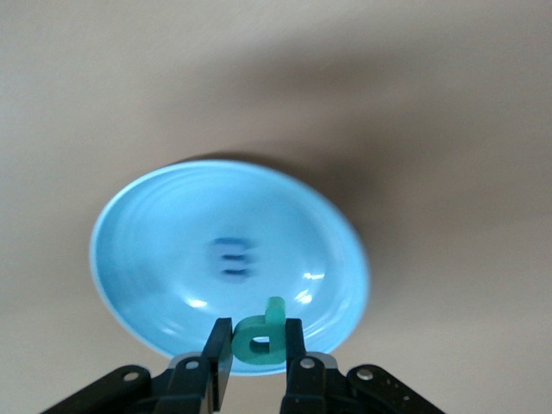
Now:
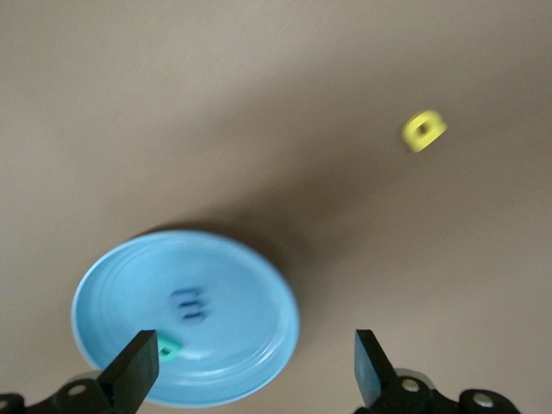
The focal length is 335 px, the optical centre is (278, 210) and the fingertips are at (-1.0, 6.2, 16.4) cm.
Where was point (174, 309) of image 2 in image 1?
[214, 259]
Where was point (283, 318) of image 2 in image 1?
[345, 296]
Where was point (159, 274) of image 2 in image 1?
[204, 214]
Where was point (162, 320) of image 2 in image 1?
[196, 269]
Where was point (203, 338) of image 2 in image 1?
[239, 299]
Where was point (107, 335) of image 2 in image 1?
[129, 274]
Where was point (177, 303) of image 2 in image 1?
[219, 253]
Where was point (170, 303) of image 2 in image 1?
[210, 251]
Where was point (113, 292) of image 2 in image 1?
[144, 224]
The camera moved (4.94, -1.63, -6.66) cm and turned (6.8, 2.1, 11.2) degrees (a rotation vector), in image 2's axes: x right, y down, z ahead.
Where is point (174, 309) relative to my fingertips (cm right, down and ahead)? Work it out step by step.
Match in image 1: (214, 259)
Lens distortion: small
With the camera's turn undone = (214, 259) rotated by (-6.8, -2.1, -11.2) degrees = (214, 314)
Parallax in x = 214 − 174 = 40 px
Pixels from centre = 214 − 278 = -64 px
Depth = (focal length × move right − pixels from centre × move ahead) ÷ parallax = (335 × 4.94 − (-64) × (-6.66)) ÷ 40 = (1654.9 − 426.24) ÷ 40 = 1228.66 ÷ 40 = 30.7 cm
Right of the camera = (x − centre x) × depth ÷ focal length = (174 − 278) × 30.7 ÷ 335 = -9.5 cm
Down from the camera = (y − centre y) × depth ÷ focal length = (309 − 210) × 30.7 ÷ 335 = 9.1 cm
Offset = (right, down, depth) − fingertips = (-9.5, 9.1, 30.7) − (-1.0, 6.2, 16.4) = (-8.5, 2.9, 14.3) cm
Between the fingers? no
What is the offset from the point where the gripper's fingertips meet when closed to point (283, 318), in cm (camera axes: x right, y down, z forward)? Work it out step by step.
Match in image 1: (345, 296)
Lens distortion: small
With the camera's turn undone = (345, 296) rotated by (-6.8, -2.1, -11.2) degrees = (354, 325)
Parallax in x = 354 − 283 = 71 px
Pixels from centre = 354 − 278 = 76 px
Depth = (focal length × move right − pixels from centre × move ahead) ÷ parallax = (335 × 4.94 − 76 × (-6.66)) ÷ 71 = (1654.9 − (-506.16)) ÷ 71 = 2161.06 ÷ 71 = 30.4 cm
Right of the camera = (x − centre x) × depth ÷ focal length = (283 − 278) × 30.4 ÷ 335 = 0.5 cm
Down from the camera = (y − centre y) × depth ÷ focal length = (318 − 210) × 30.4 ÷ 335 = 9.8 cm
Offset = (right, down, depth) − fingertips = (0.5, 9.8, 30.4) − (-1.0, 6.2, 16.4) = (1.5, 3.6, 14.0) cm
Between the fingers? no
